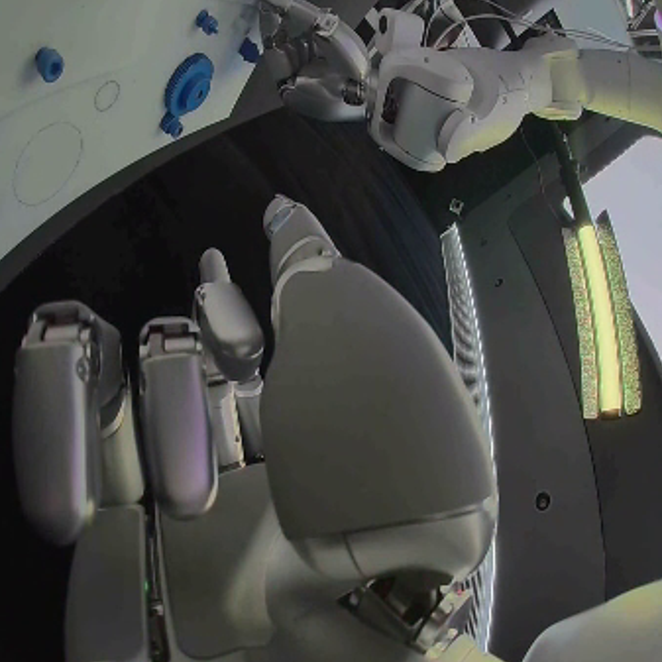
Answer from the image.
(1) Which is farther from the spot the photo was taken from, pixel (411, 244) or pixel (476, 220)?
Solution: Pixel (476, 220).
(2) how far away is pixel (344, 185) from the camera in this shot
Solution: Around 1.42 meters.
(3) How much is the distance from pixel (344, 185) to pixel (144, 97)?
Solution: Around 1.38 meters.
(4) Compute the depth of pixel (494, 429) in camera coordinates.
Solution: Around 1.32 meters.
